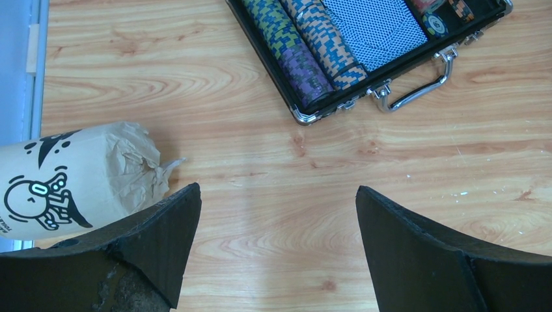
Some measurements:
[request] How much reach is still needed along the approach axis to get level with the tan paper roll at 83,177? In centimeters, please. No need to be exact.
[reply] 6 cm
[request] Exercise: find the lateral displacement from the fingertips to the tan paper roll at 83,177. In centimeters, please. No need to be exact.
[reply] 17 cm to the left
